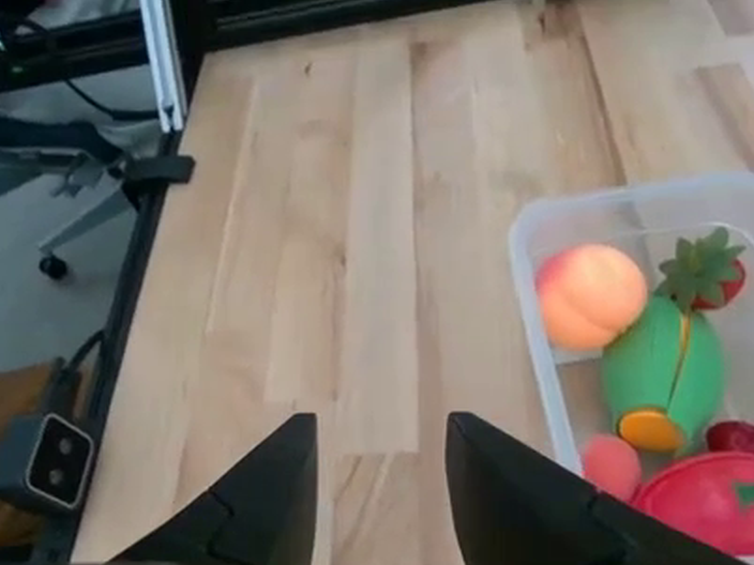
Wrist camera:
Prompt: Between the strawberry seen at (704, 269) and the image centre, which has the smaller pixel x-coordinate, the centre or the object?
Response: the centre

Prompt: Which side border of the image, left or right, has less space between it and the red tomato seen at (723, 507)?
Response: right

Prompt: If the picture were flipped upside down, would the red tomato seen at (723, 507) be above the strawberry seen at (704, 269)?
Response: yes

